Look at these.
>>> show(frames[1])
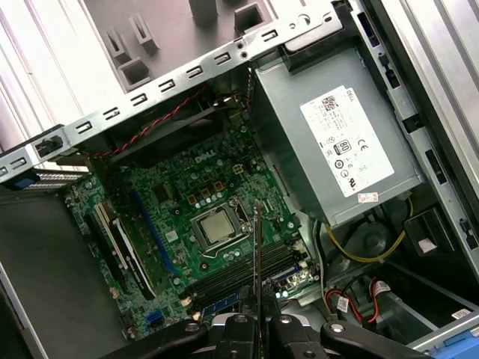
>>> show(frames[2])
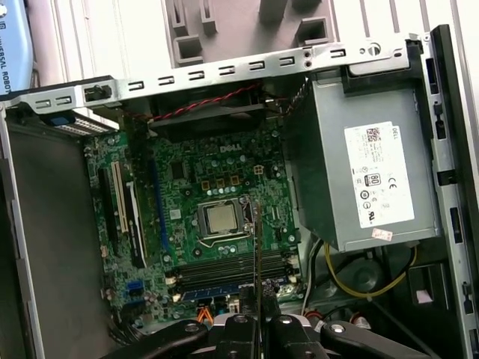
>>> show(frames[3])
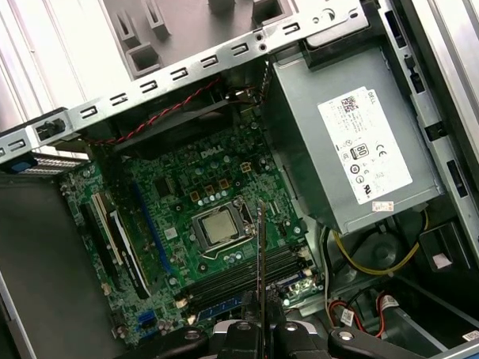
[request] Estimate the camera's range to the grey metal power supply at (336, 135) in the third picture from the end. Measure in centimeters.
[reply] Its depth is about 22.4 centimeters.
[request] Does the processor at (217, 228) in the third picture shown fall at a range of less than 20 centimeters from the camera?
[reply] No.
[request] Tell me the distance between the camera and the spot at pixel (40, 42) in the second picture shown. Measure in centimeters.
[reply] Looks like 38.2 centimeters.
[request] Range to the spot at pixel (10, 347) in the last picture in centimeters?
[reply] About 21.2 centimeters.
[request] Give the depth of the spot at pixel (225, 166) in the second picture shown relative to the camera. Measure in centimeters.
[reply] Close to 36.8 centimeters.
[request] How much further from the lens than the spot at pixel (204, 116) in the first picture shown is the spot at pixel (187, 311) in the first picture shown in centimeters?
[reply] Roughly 13.7 centimeters.
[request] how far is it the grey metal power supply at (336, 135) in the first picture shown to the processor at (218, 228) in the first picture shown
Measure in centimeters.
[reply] The distance is about 19.2 centimeters.
